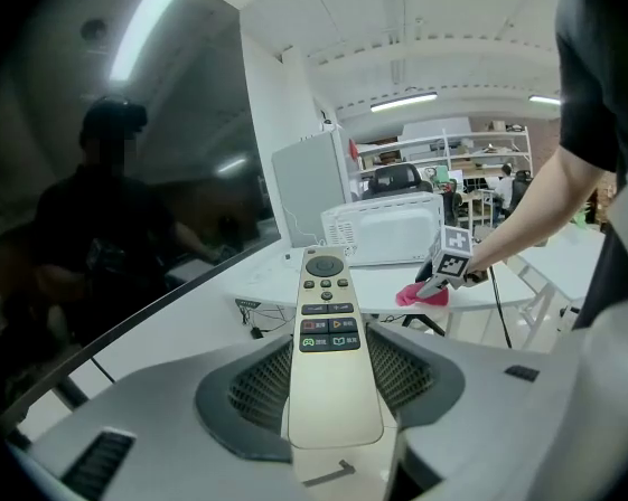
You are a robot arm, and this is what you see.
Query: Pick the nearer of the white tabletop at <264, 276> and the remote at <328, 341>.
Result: Weighing the white tabletop at <264, 276> against the remote at <328, 341> for camera distance, the nearer is the remote.
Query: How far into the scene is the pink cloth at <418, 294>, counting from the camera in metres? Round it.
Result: Measured from the camera, the pink cloth at <418, 294> is 0.37 m away.
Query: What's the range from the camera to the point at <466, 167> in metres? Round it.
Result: The camera is separated from the point at <466, 167> by 2.30 m.
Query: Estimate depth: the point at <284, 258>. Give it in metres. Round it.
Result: The distance between the lens and the point at <284, 258> is 1.05 m.
